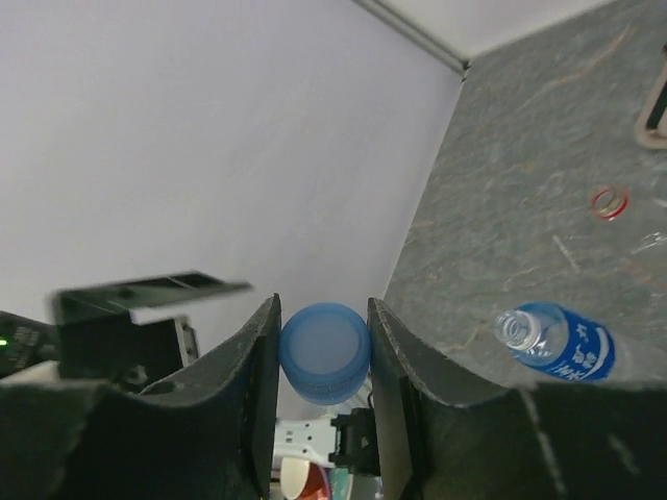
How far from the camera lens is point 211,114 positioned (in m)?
0.76

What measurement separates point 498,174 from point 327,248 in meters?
0.37

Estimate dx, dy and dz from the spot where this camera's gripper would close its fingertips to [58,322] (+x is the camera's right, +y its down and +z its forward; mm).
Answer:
(-171, 25, 106)

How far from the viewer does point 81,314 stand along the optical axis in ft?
0.85

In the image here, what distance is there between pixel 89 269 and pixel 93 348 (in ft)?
1.72

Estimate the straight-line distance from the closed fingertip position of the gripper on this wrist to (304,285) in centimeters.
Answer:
73.3

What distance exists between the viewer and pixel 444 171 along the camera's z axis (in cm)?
83.1

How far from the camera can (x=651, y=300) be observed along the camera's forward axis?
0.43 metres

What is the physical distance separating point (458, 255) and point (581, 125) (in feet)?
0.88

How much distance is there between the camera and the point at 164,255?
0.76 meters

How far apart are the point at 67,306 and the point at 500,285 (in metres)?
0.55

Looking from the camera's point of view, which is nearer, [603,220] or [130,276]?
[603,220]

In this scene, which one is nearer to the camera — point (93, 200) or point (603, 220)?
point (603, 220)

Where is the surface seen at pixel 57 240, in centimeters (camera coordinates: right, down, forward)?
(-46.9, -1.8, 69.1)

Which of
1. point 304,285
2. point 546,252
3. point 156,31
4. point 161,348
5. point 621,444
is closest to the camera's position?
point 621,444

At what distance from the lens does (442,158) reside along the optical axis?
0.85m

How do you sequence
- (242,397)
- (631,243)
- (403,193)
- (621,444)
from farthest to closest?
1. (403,193)
2. (631,243)
3. (242,397)
4. (621,444)

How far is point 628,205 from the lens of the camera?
0.48m

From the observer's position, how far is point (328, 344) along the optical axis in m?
0.13

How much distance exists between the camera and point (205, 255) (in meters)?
0.79

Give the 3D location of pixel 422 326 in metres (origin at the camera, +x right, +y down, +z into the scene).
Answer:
(0.163, 0.136, 0.731)

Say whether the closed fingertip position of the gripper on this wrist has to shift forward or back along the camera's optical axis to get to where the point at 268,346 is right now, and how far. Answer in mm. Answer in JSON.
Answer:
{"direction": "back", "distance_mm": 42}

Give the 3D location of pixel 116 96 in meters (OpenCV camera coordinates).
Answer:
(-0.372, -0.267, 0.696)

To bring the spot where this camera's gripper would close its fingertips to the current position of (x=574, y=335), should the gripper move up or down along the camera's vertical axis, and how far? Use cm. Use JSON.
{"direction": "down", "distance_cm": 4.7}

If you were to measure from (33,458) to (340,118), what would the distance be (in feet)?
2.89

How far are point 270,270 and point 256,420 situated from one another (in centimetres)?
76.2

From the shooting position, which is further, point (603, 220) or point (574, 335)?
point (603, 220)
